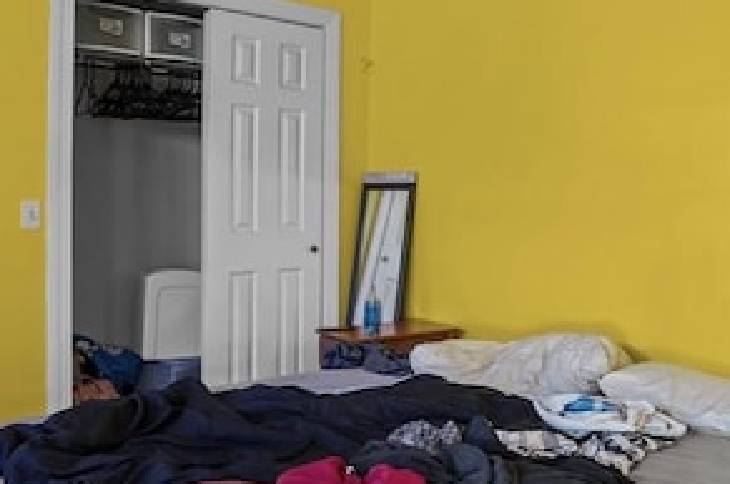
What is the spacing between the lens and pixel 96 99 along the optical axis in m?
4.41

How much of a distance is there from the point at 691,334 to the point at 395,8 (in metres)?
2.29

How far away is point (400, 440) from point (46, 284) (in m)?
1.97

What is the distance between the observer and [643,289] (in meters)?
3.03

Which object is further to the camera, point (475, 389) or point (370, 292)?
point (370, 292)

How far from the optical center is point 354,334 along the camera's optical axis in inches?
151

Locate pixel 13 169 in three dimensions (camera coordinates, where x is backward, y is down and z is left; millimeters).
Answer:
(-3309, -294, 1344)

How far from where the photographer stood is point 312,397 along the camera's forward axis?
2.43 meters

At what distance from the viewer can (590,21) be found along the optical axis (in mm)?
3161

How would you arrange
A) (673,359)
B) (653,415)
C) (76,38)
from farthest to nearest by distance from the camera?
(76,38)
(673,359)
(653,415)

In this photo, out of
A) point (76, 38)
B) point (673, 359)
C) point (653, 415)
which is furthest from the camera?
point (76, 38)

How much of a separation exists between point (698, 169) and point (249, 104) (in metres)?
2.14

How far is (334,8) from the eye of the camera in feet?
13.7

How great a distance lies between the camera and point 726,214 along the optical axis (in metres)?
2.74

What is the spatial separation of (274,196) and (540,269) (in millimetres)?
1405

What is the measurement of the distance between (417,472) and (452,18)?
266 cm

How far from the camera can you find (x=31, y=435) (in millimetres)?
2045

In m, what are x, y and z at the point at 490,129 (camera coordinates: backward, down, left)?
(-3.66, -0.52, -0.58)

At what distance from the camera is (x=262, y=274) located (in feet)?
13.4

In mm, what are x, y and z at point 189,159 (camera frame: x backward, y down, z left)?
(-5021, -513, 1041)

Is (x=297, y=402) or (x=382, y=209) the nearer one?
(x=297, y=402)

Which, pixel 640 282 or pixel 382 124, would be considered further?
pixel 382 124

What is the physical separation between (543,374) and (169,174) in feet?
9.62
